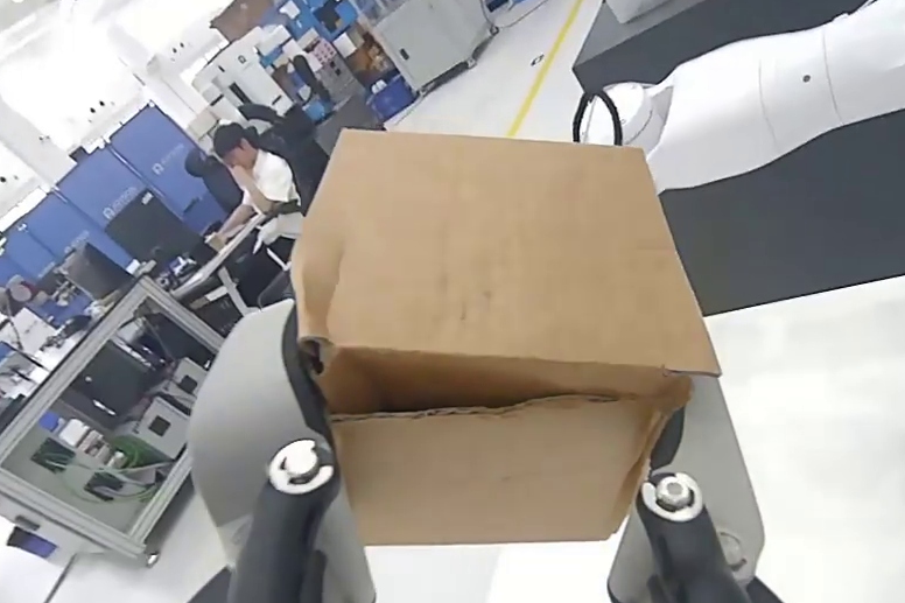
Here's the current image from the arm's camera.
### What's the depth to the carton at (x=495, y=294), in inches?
4.1 inches

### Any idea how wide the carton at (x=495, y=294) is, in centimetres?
7.4 centimetres

